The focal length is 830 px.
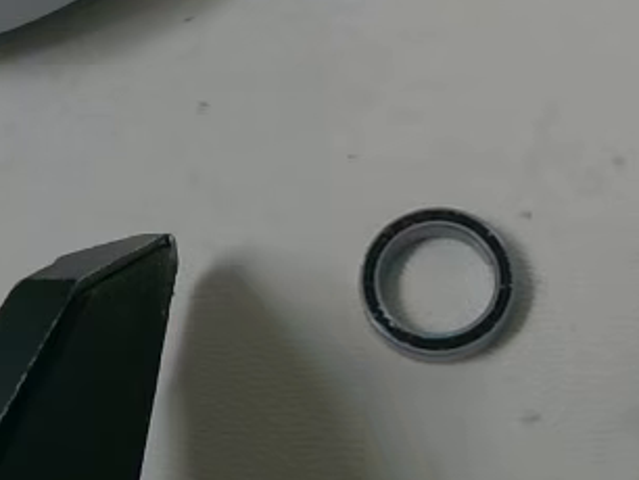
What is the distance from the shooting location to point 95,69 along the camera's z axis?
0.135 m

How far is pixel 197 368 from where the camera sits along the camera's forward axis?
4.32 inches

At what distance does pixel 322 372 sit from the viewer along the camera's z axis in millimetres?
107

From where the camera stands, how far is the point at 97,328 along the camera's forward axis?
7.9 centimetres

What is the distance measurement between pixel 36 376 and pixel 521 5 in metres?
0.093

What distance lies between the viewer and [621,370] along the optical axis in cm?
10.3

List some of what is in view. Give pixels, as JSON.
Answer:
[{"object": "small dark ring", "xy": [439, 282]}]

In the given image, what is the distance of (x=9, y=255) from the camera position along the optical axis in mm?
121

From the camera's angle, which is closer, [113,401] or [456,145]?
[113,401]

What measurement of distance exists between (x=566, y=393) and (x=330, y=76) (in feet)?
0.190

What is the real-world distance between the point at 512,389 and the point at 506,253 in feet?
0.059

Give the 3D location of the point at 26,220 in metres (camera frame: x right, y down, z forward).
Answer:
(-0.043, -0.003, 0.124)

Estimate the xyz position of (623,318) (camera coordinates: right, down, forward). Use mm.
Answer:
(39, 10, 105)

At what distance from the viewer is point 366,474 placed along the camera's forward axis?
97 millimetres

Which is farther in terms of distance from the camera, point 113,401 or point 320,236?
point 320,236

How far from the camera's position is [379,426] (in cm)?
10.1

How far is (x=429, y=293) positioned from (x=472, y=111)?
0.029 meters
